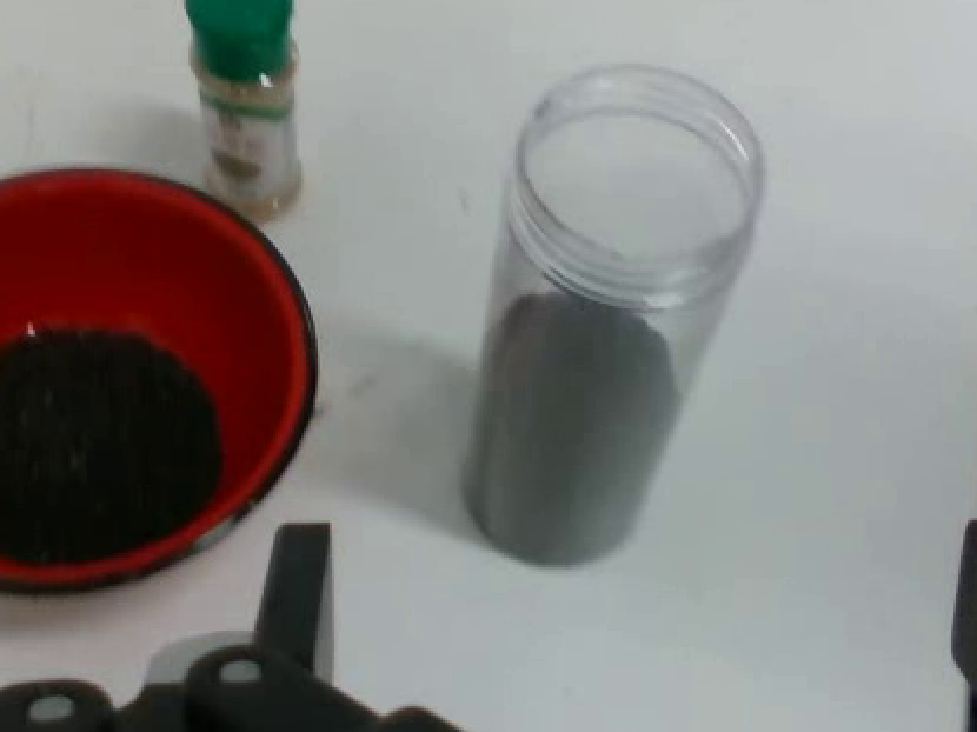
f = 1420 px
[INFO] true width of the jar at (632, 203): 6.0 cm
